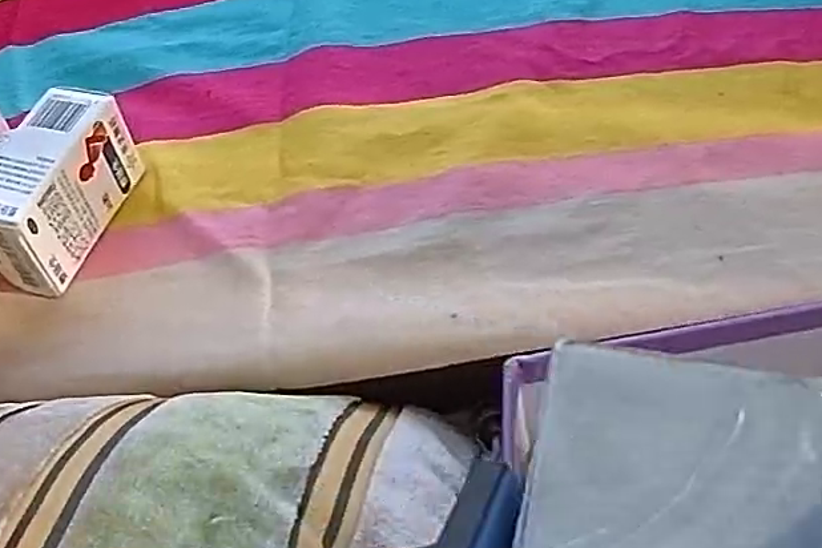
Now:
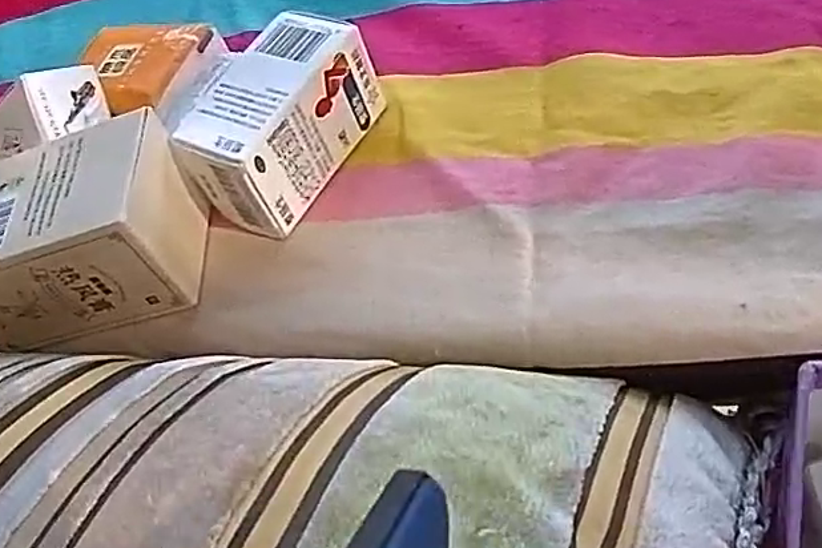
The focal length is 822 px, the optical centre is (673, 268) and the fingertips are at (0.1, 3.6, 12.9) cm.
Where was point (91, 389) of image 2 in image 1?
out of view
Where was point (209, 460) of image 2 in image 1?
out of view
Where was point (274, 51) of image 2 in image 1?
[43, 124]
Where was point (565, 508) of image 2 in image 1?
[290, 499]
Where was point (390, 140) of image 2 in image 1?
[148, 201]
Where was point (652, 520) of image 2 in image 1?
[373, 508]
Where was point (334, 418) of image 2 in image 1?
[94, 438]
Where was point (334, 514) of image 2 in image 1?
[91, 514]
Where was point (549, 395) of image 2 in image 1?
[283, 409]
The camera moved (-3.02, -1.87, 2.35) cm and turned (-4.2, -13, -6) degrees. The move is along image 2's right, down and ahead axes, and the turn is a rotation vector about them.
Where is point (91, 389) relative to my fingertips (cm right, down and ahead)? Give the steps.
Same point in image 1: out of view, so can't triangulate
Depth ≈ 17.8 cm
Right of the camera ≈ -15.6 cm
Down from the camera ≈ 3.2 cm
Offset = (right, down, depth) - fingertips = (-15.6, 3.2, 17.8) - (0.1, 3.6, 12.9) = (-15.7, -0.4, 4.9) cm
If I closed now, would that point be between the fingertips? no
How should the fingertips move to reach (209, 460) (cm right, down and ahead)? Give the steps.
Same point in image 1: out of view, so can't triangulate
Depth ≈ 15.2 cm
Right of the camera ≈ -9.9 cm
Down from the camera ≈ 4.1 cm
Offset = (right, down, depth) - fingertips = (-9.9, 4.1, 15.2) - (0.1, 3.6, 12.9) = (-10.0, 0.5, 2.3) cm
If I closed now, would that point be between the fingertips? no
